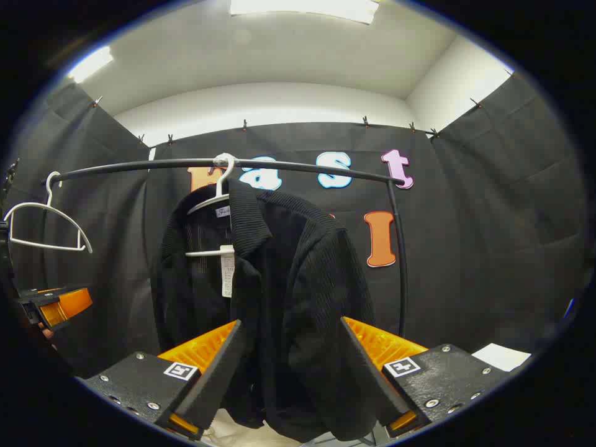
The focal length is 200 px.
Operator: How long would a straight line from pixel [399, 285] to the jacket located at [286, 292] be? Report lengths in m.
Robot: about 0.891 m
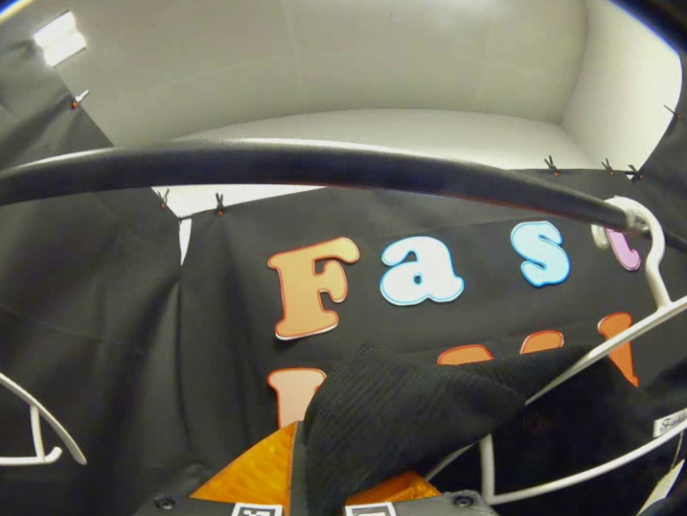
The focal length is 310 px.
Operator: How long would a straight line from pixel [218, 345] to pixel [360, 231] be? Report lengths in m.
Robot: about 0.592 m
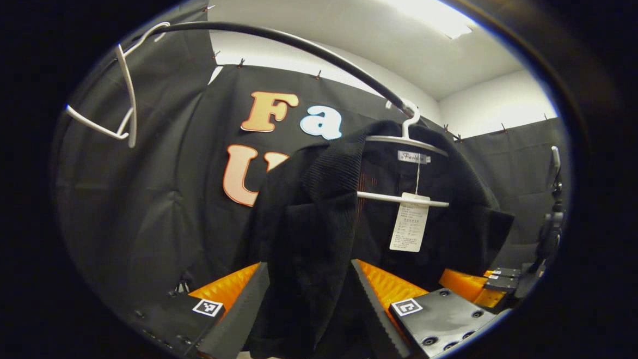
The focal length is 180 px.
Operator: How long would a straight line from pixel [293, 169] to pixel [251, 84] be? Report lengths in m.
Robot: about 0.989 m
